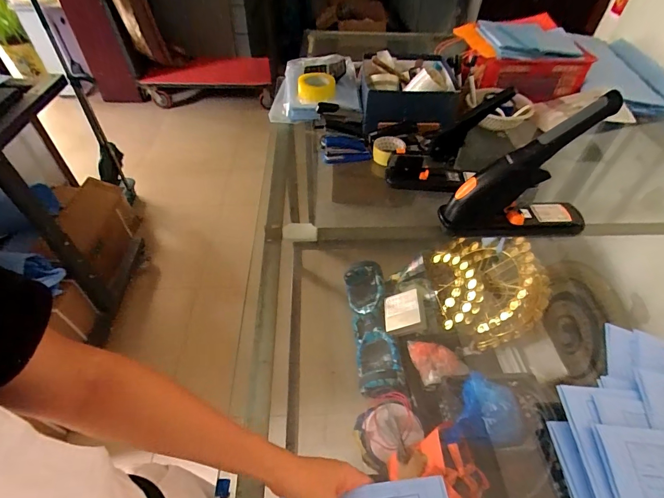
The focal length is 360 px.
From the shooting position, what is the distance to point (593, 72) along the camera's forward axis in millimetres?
1421

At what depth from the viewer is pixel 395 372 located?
139.1 centimetres

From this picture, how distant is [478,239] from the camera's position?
1.674 meters

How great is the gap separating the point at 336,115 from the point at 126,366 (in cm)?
97.3

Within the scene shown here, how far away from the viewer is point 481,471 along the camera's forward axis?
1.014 metres

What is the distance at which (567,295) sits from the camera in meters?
1.853

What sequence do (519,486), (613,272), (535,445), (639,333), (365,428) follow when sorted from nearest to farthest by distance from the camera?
1. (639,333)
2. (519,486)
3. (535,445)
4. (365,428)
5. (613,272)

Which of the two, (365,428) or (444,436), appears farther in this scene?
(365,428)

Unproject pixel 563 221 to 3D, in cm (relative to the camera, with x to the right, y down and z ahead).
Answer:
(53.6, -6.3, 84.1)

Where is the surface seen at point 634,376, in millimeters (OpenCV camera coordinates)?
(487, 206, 585)

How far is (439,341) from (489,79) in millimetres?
1006

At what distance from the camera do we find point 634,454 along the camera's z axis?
0.487 m

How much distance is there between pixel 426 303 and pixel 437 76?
930 millimetres

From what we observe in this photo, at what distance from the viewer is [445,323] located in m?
1.428

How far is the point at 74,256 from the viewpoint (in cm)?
142.6

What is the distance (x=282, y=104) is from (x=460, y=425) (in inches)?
45.96

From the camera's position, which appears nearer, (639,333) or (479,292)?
(639,333)

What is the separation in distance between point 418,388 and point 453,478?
590 millimetres

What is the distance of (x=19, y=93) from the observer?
1.277m

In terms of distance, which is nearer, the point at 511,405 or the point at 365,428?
the point at 511,405

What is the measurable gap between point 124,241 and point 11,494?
2183 mm

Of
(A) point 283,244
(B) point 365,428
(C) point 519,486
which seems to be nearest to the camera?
(A) point 283,244

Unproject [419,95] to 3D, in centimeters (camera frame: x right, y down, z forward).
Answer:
(25.0, -44.1, 103.9)
